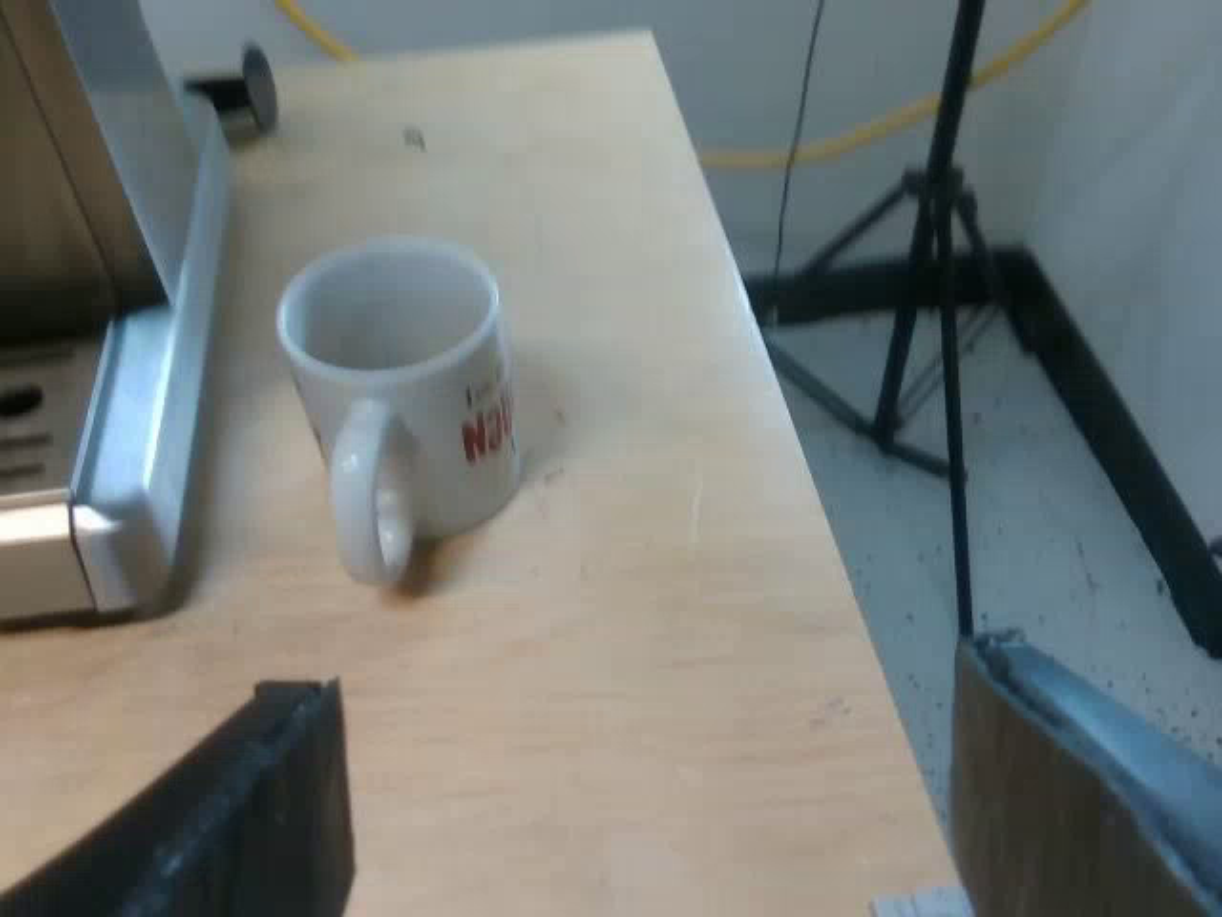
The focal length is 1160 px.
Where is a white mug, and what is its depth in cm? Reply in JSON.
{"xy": [392, 329], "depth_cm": 48.3}
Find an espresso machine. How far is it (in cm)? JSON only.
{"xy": [111, 153], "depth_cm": 45.8}
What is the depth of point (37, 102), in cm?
43.4
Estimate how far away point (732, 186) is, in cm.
152.1
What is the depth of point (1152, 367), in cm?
140.3
